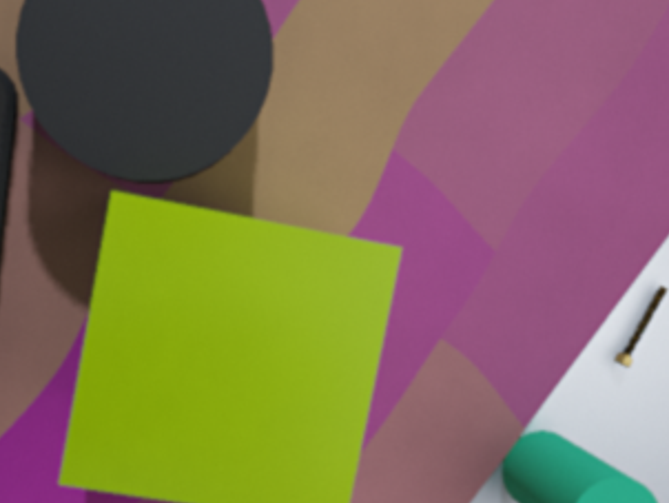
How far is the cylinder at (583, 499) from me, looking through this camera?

19.3 centimeters

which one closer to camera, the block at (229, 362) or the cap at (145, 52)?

The block

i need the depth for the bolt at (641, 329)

23.4 centimeters

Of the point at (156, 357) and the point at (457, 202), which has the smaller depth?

The point at (156, 357)

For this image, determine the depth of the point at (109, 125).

17.6 centimeters

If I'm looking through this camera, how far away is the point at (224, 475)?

15.4 centimeters

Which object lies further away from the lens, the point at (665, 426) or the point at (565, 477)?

The point at (665, 426)

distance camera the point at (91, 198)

20.2 centimeters

